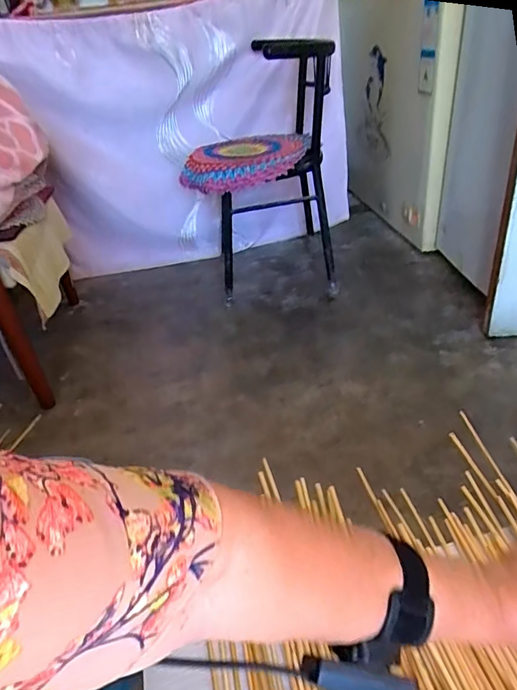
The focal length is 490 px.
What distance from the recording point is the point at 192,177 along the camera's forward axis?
5.143 feet

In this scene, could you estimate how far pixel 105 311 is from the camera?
1620mm

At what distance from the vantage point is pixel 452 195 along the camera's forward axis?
5.557 feet

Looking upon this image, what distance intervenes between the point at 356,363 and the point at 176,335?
65.4 centimetres

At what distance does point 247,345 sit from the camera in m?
1.43

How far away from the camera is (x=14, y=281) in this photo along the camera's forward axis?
1.05 meters

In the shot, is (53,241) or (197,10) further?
(197,10)

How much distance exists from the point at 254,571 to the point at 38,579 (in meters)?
0.12

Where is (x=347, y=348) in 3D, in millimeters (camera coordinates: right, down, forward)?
(240, 8, 1329)

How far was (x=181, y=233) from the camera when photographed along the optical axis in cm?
189.6

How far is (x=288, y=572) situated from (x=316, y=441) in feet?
2.61

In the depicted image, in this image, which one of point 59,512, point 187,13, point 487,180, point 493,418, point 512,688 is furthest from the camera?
point 187,13

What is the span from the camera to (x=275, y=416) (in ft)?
3.63

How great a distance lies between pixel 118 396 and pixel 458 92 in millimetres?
1371

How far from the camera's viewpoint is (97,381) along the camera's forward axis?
4.414 feet

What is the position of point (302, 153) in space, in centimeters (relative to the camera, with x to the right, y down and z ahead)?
(12.6, -54.6, 140.7)

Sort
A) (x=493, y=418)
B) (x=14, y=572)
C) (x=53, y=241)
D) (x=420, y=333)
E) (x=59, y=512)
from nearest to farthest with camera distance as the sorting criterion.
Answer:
(x=14, y=572) → (x=59, y=512) → (x=493, y=418) → (x=53, y=241) → (x=420, y=333)

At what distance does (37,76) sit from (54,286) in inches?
20.70

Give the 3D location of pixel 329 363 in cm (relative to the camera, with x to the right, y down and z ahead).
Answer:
(18.3, 4.9, 127.1)

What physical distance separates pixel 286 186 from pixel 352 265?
359 mm

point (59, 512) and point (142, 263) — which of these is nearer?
point (59, 512)

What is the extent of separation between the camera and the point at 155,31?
1.79 m

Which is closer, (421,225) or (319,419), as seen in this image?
(319,419)
